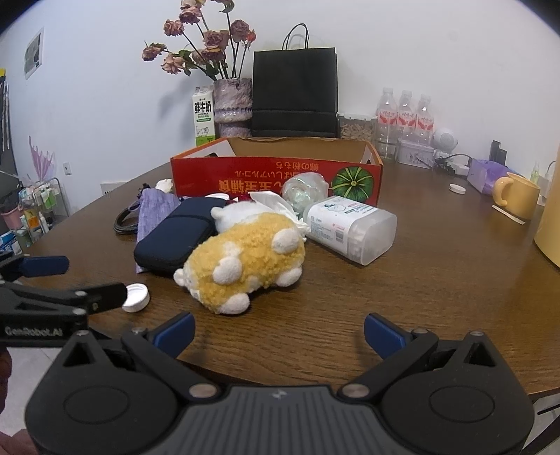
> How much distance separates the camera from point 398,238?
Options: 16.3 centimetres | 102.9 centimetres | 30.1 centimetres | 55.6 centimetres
30.1 centimetres
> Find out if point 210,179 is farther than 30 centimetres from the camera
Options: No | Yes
Yes
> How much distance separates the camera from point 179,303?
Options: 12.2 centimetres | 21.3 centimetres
21.3 centimetres
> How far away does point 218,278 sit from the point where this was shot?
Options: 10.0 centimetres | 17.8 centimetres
17.8 centimetres
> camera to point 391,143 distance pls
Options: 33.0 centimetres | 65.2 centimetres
65.2 centimetres
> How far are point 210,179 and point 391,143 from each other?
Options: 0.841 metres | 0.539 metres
0.539 metres
